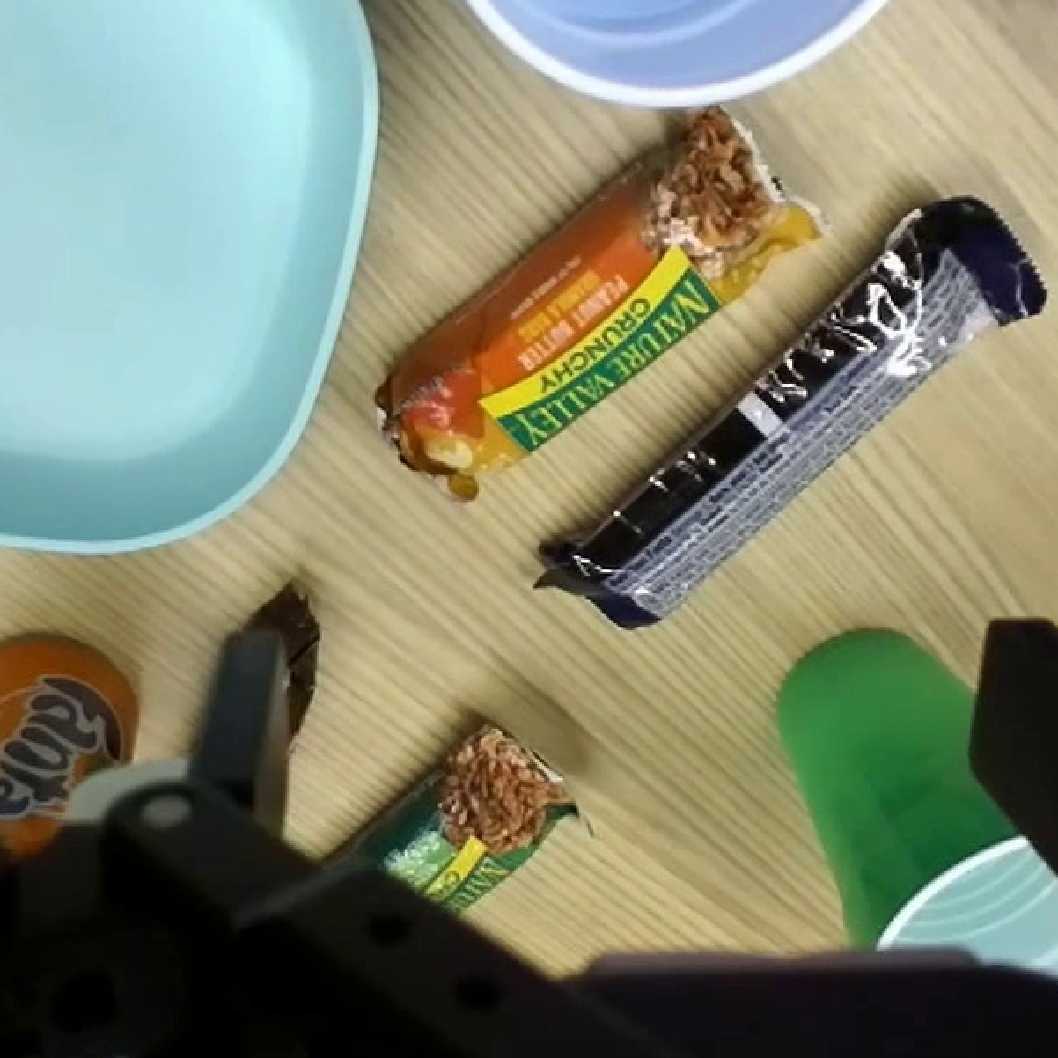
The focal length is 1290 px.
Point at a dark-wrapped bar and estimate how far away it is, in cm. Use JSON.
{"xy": [801, 425], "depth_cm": 36.7}
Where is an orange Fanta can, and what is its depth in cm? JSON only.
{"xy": [27, 750], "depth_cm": 35.9}
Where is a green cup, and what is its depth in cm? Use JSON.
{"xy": [865, 742], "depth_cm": 38.8}
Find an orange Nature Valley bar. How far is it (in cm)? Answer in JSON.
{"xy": [581, 328], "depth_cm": 34.2}
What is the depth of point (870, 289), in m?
0.355
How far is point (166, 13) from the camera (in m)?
0.322
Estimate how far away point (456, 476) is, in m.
0.369
